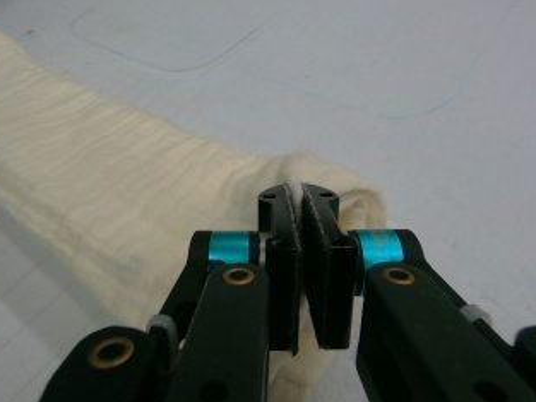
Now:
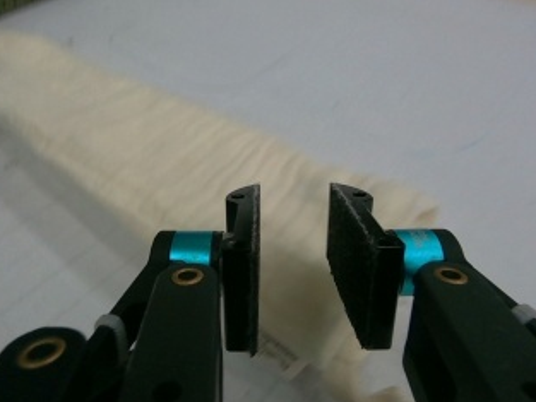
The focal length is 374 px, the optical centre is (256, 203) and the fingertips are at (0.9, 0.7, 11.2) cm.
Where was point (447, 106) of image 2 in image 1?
[417, 70]
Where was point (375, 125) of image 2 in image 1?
[347, 95]
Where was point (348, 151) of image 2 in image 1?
[320, 123]
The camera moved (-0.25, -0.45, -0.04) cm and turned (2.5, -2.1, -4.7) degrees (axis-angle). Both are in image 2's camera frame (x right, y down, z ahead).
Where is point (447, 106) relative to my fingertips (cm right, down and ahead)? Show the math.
Match in image 1: (417, 70)
Lens distortion: small
With the camera's turn undone = (417, 70) rotated by (-2.5, 2.1, 4.7) degrees = (441, 100)
Parallax in x = 441 − 447 = -6 px, too small to triangulate
Depth ≈ 20.7 cm
Right of the camera = (x − centre x) × depth / focal length = (447 − 256) × 20.7 / 374 = 10.6 cm
Down from the camera = (y − centre y) × depth / focal length = (106 − 203) × 20.7 / 374 = -5.4 cm
Offset = (right, down, depth) − fingertips = (10.6, -5.4, 20.7) − (0.9, 0.7, 11.2) = (9.7, -6.1, 9.5) cm
Is that point where the fingertips would close? no
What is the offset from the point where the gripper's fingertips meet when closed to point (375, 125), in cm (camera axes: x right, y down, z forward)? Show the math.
Match in image 1: (347, 95)
Lens distortion: small
With the camera's turn undone = (347, 95) rotated by (-2.5, 2.1, 4.7) degrees = (368, 120)
Parallax in x = 368 − 375 = -7 px, too small to triangulate
Depth ≈ 20.1 cm
Right of the camera = (x − centre x) × depth / focal length = (375 − 256) × 20.1 / 374 = 6.4 cm
Down from the camera = (y − centre y) × depth / focal length = (125 − 203) × 20.1 / 374 = -4.2 cm
Offset = (right, down, depth) − fingertips = (6.4, -4.2, 20.1) − (0.9, 0.7, 11.2) = (5.5, -4.9, 8.9) cm
Is that point where the fingertips would close? no
